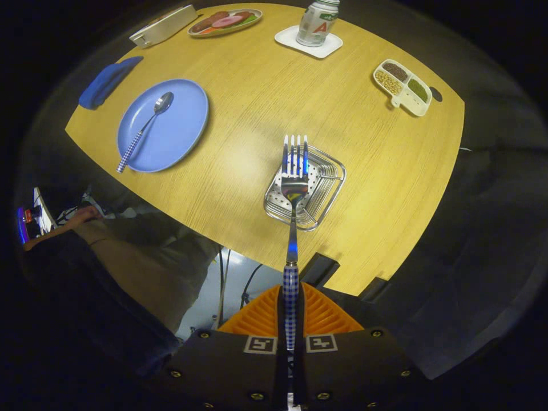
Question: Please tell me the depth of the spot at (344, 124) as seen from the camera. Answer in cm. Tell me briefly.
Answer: The depth of the spot at (344, 124) is 28.7 cm.

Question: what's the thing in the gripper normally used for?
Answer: picking up and eating food

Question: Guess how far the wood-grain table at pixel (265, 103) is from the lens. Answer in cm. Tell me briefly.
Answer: Measured from the camera, the wood-grain table at pixel (265, 103) is 27.9 cm away.

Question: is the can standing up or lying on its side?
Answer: standing upright

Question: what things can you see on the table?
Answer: blue plate, spoon, can, wire basket, divided dish, blue cloth, oval dish, white box

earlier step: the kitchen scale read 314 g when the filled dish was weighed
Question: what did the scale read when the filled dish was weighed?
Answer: the scale read 314 g.

